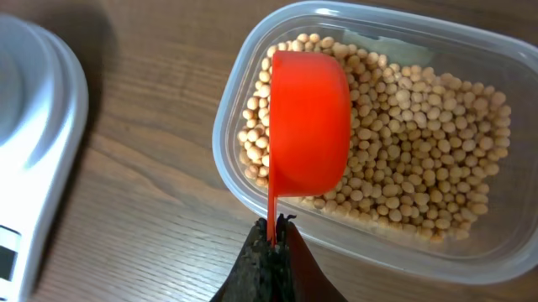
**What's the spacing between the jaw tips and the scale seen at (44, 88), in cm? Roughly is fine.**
Approx. 21 centimeters

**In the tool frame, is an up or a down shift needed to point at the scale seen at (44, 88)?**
Up

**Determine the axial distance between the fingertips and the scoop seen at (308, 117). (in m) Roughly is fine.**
Approx. 0.02 meters

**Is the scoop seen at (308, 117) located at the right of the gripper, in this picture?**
Yes

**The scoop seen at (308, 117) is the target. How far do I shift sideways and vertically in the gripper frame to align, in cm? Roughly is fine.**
Right 2 centimeters, up 4 centimeters

